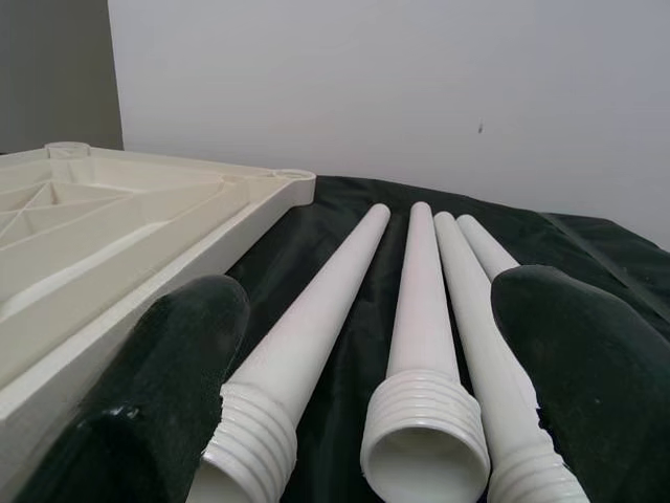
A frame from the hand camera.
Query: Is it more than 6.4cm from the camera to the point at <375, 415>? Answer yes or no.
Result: yes
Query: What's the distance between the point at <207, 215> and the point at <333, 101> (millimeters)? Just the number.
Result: 247
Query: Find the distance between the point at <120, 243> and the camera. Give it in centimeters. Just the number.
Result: 34.9
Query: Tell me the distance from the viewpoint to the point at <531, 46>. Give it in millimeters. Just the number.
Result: 480
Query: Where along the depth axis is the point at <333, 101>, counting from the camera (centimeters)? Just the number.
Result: 53.6
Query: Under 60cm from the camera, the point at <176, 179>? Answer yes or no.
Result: yes
